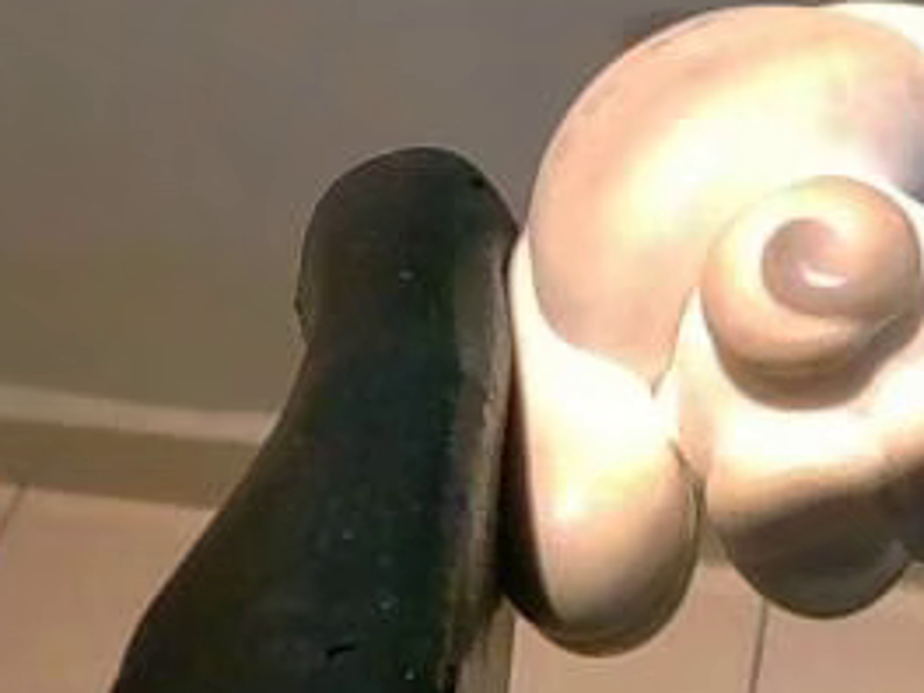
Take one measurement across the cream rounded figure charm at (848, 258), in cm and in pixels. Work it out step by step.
Physical size ≈ 3.5 cm
Endpoints: (831, 8), (873, 595)
Apparent size = √((873 - 831)² + (595 - 8)²) = 589 px
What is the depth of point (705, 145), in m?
0.083
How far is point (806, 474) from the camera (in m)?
0.076
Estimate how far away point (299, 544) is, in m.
0.063
